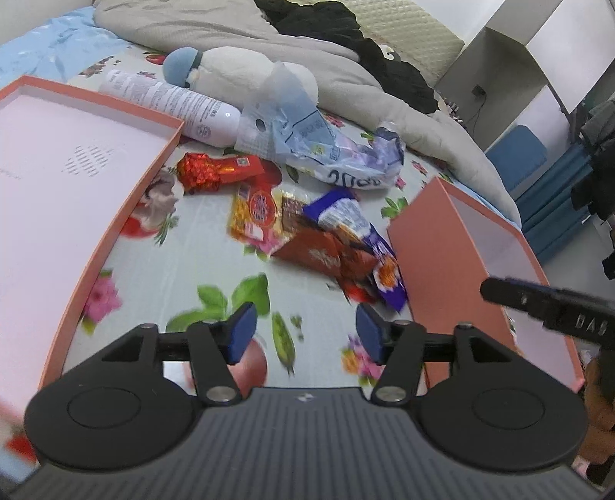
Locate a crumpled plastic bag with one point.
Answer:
(327,149)

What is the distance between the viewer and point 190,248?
0.846ft

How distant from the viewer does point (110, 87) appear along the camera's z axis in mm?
269

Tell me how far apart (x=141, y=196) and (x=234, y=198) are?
0.108 meters

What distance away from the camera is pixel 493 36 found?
1.350 meters

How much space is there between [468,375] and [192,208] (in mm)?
288

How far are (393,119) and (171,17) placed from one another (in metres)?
0.628

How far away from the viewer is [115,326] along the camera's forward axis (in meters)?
0.179

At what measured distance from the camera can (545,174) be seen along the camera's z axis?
1832 millimetres

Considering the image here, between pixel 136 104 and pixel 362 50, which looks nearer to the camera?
pixel 136 104

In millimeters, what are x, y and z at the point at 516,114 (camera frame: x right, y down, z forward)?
(1472, -900, 1472)

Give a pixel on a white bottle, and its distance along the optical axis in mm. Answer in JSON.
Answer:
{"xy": [173, 103], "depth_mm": 301}

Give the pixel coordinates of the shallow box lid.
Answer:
[57, 184]

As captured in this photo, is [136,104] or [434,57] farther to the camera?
[434,57]

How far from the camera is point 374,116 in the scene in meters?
0.628

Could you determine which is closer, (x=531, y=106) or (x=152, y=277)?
(x=152, y=277)

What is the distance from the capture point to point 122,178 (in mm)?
257

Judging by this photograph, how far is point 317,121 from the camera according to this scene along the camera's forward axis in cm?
41.9

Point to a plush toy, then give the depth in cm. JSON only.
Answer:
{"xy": [238, 73], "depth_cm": 32.2}

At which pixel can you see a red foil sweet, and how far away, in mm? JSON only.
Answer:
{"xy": [199, 173], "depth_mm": 294}

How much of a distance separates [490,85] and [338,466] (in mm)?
2531

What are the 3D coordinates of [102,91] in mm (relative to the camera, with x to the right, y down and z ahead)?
(-272, -200, 269)
